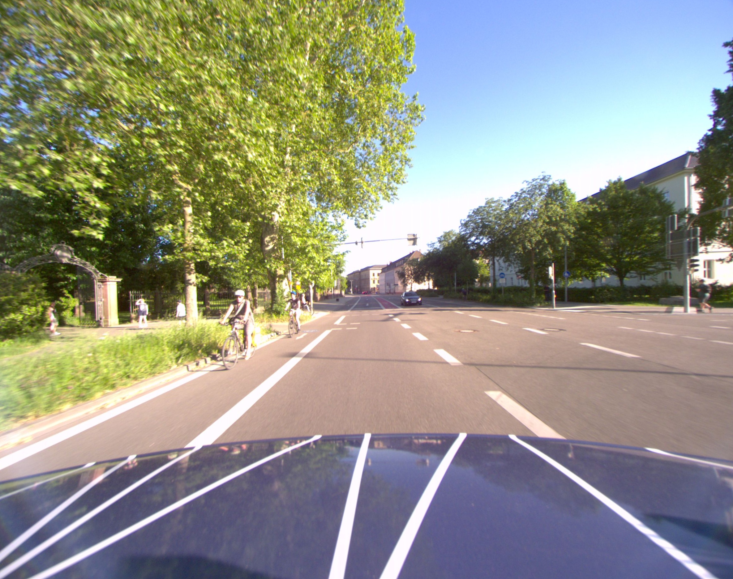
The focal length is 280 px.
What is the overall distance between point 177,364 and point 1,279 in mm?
12329

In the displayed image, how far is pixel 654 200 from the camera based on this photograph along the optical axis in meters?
23.3

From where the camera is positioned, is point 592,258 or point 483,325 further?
point 592,258

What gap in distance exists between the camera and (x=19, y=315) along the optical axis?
1166cm

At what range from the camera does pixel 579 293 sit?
25051 millimetres

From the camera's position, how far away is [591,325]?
1201cm

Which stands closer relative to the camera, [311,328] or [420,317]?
[311,328]

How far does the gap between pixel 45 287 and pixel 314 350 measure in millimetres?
14296

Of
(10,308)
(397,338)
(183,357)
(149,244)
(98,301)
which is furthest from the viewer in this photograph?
(149,244)

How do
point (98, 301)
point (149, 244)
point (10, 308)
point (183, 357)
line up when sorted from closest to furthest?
1. point (183, 357)
2. point (10, 308)
3. point (98, 301)
4. point (149, 244)

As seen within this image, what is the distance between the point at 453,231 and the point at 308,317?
34173mm

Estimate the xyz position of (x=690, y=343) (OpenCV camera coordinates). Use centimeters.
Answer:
(919, 152, 788)

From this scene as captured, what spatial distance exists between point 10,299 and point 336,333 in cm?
1320

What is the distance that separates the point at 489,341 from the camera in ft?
28.9

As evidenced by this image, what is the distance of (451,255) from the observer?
44.5 meters

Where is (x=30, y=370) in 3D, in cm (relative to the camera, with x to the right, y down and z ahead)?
(-601, 144, 507)

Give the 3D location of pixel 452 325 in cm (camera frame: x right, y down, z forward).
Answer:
(390, 166, 1276)

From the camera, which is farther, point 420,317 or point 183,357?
point 420,317

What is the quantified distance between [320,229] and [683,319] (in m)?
19.2

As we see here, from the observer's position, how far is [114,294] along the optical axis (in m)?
18.3

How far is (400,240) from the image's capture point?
70.3 feet

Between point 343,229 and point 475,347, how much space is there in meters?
13.9

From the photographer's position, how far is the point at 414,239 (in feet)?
70.1
